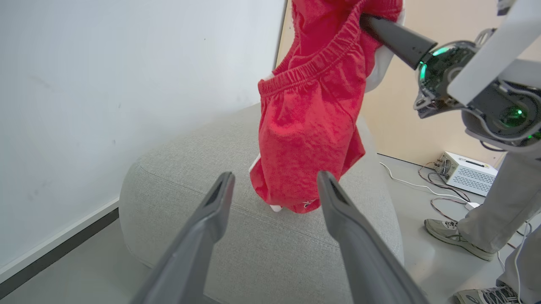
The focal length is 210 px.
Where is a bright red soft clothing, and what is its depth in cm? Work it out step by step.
Pixel: (312, 93)
Edges: (259, 83), (359, 109)
Span in pixels = sqrt((359 - 259)**2 + (109 - 83)**2) = 103 px
Actual span ~ 9.4 cm
Depth = focal length * actual span / span in pixels = 210 * 9.4 / 103 = 19.2 cm
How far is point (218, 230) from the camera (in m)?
0.085
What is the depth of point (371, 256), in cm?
6.1
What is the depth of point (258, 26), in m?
1.087
